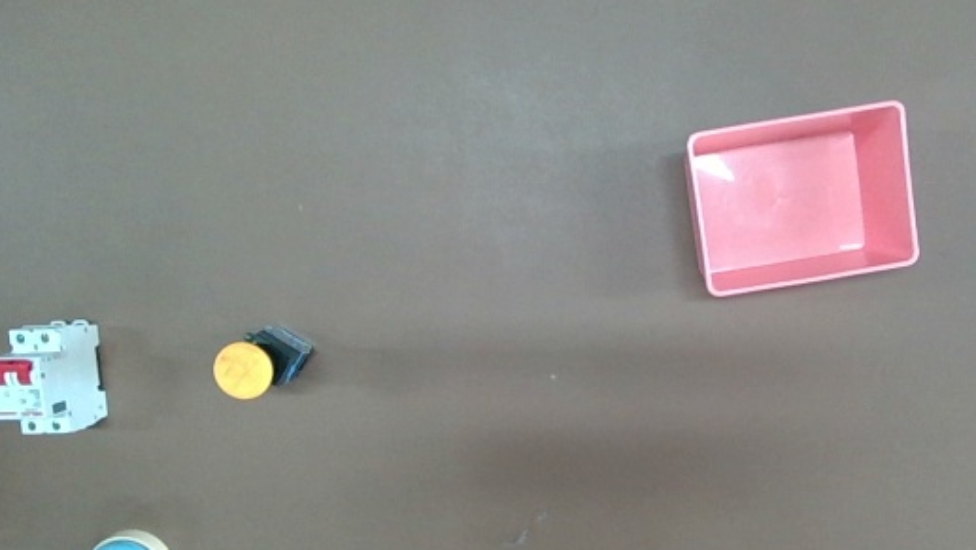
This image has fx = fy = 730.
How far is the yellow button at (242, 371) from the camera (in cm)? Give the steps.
Physical span ≈ 3.9 cm
Endpoints: (214, 371), (272, 371)
Apparent span = 272 - 214 = 58 px
Depth = focal length × physical span / apparent span = 730 × 3.9 / 58 = 49.1 cm
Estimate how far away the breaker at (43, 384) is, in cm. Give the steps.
Physical span ≈ 7.7 cm
Endpoints: (36, 326), (50, 432)
Apparent span = √((50 - 36)² + (432 - 326)²) = 107 px
Depth = focal length × physical span / apparent span = 730 × 7.7 / 107 = 52.5 cm
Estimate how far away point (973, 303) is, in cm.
56.1
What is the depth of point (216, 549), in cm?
58.7
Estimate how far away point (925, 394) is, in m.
0.571
